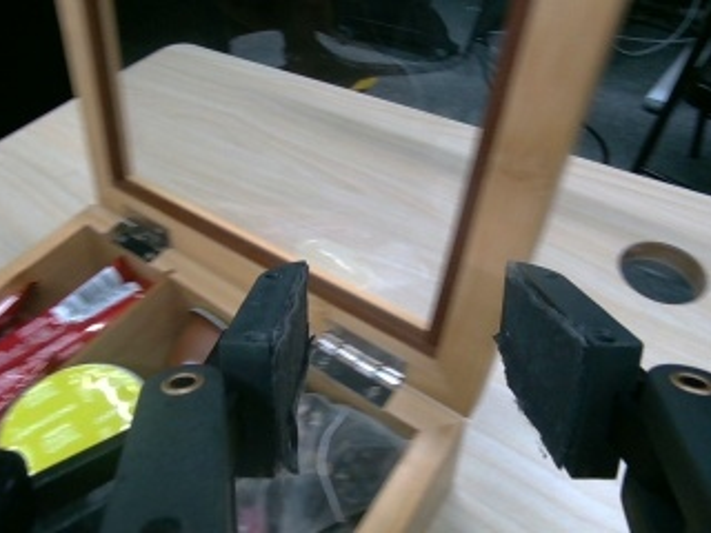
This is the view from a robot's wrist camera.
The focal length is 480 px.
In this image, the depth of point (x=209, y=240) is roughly 22.3 cm.
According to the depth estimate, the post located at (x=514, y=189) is 13.0 cm from the camera.
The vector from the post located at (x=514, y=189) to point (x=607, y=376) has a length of 7.2 cm.
